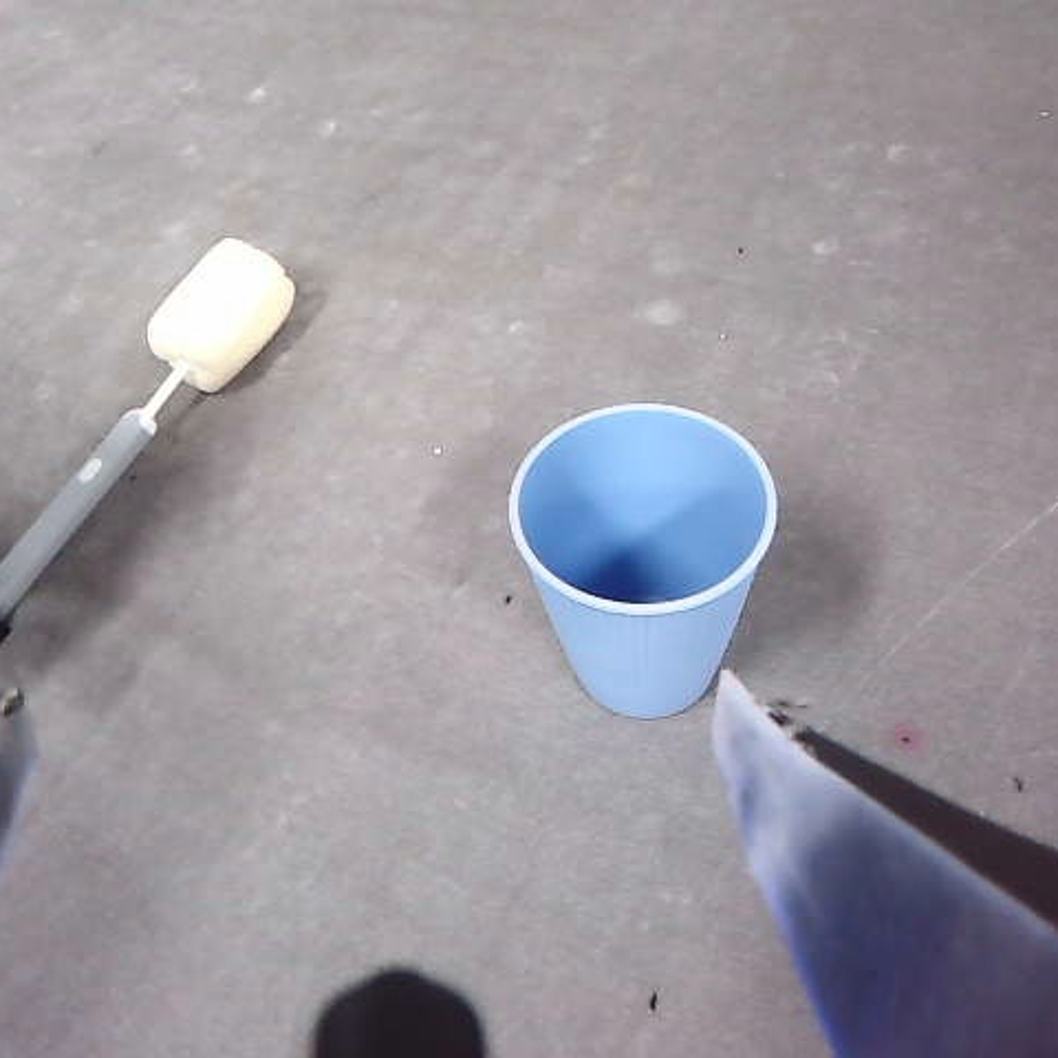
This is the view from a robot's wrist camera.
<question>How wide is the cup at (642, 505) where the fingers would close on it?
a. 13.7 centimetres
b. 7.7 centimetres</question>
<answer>b.</answer>
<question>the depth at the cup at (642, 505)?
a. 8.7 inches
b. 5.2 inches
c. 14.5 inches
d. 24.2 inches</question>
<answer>c.</answer>
